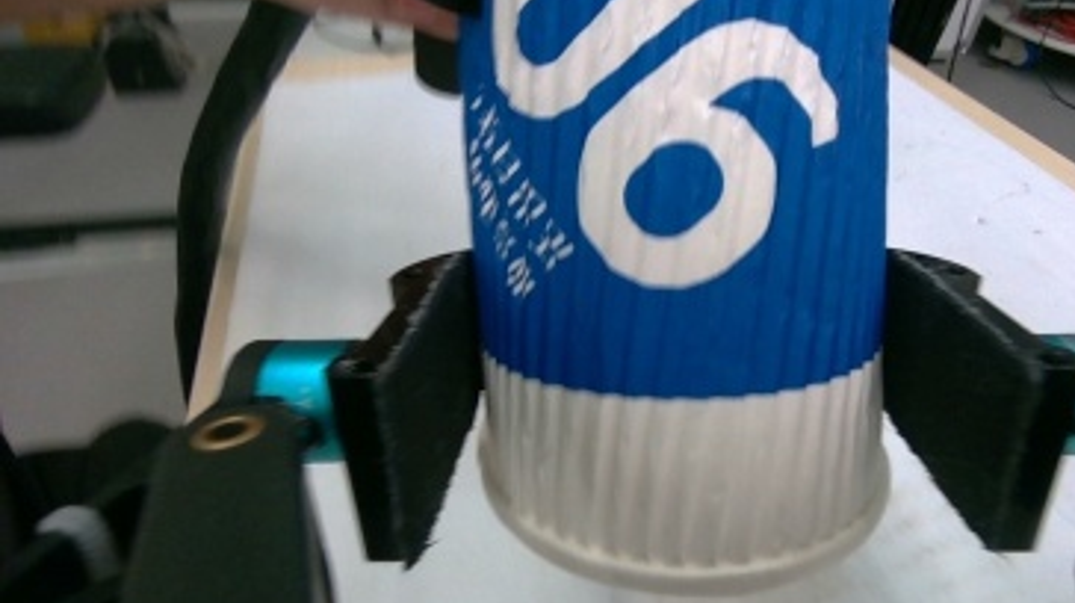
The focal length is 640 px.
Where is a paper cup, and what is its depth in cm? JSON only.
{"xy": [674, 99], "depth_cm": 8.0}
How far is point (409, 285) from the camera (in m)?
0.097
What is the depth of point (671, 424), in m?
0.088
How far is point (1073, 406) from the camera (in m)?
0.078
